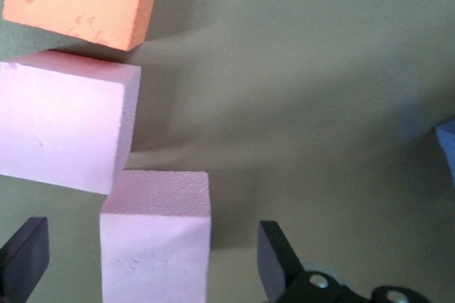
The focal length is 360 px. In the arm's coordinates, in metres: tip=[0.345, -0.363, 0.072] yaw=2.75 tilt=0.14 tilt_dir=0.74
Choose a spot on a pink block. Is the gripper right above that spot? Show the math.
Pink block: at (156, 222)
Going straight down, the gripper lands at: (160, 206)
Gap right in the picture ≈ -0.002 m
Gap up in the picture ≈ -0.005 m
Picture right, in the arm's axes = (cos(yaw), sin(yaw)) = (cos(2.75), sin(2.75)) = (-0.924, 0.382)
Picture up, in the arm's axes = (-sin(yaw), cos(yaw)) = (-0.382, -0.924)
Move = gap right · picture right + gap up · picture up = -0.002 · (-0.924, 0.382) + (-0.005) · (-0.382, -0.924) = (0.004, 0.004) m
Target = tip + move = (0.345, -0.363) + (0.004, 0.004) = (0.349, -0.359) m
Length of the move = √(0.004² + 0.004²) = 0.006 m
Lined up (within 0.02 m)? 0.006 < 0.02, so yes
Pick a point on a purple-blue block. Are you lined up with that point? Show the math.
Purple-blue block: at (452, 133)
Going straight down, the gripper lands at: (160, 206)
Gap right in the picture ≈ 0.175 m
Gap up in the picture ≈ 0.030 m
Picture right, in the arm's axes = (cos(yaw), sin(yaw)) = (cos(2.75), sin(2.75)) = (-0.924, 0.382)
Picture up, in the arm's axes = (-sin(yaw), cos(yaw)) = (-0.382, -0.924)
Move = gap right · picture right + gap up · picture up = 0.175 · (-0.924, 0.382) + 0.030 · (-0.382, -0.924) = (-0.173, 0.039) m
Target = tip + move = (0.345, -0.363) + (-0.173, 0.039) = (0.172, -0.324) m
Length of the move = √((-0.173)² + 0.039²) = 0.177 m
Lined up (within 0.02 m)? 0.177 ≥ 0.02, so no
